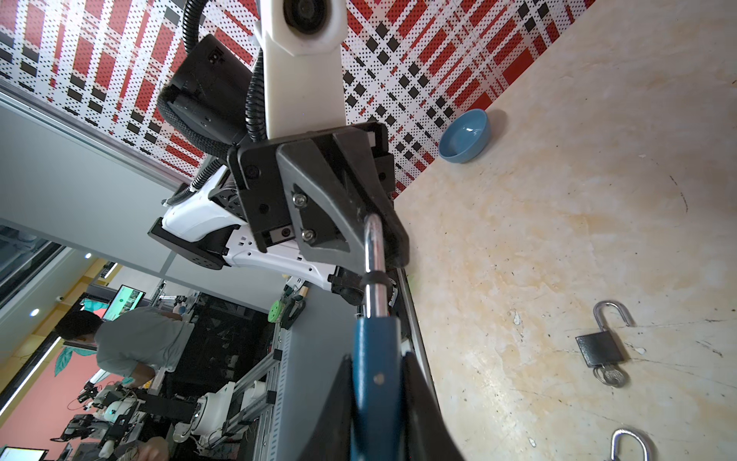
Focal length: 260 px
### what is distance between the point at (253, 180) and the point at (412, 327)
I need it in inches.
16.2

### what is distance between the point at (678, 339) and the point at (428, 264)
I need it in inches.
12.9

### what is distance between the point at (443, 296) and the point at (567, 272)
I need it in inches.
7.3

